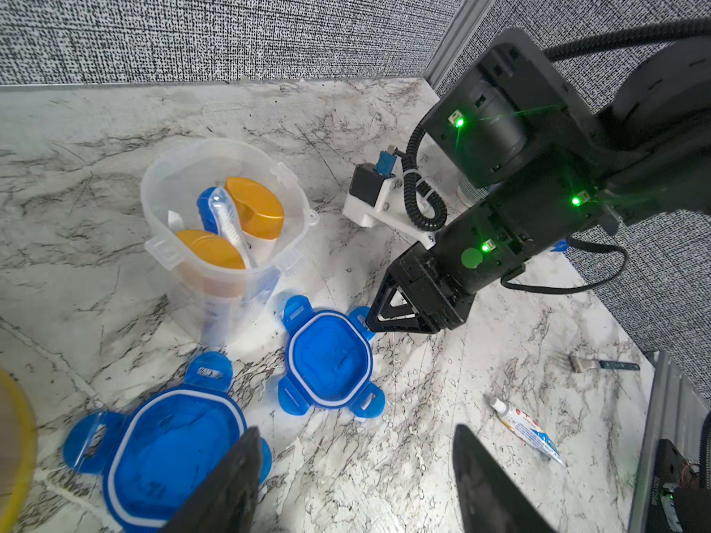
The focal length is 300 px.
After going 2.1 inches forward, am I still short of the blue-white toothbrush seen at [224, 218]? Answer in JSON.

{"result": true}

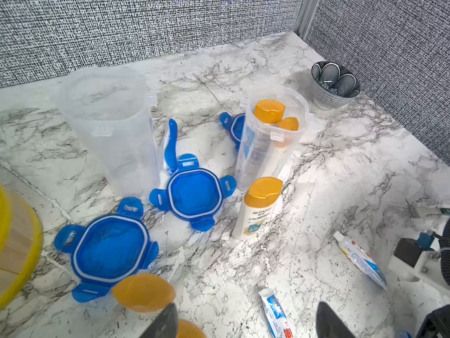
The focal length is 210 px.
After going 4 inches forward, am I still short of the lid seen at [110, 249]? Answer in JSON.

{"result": true}

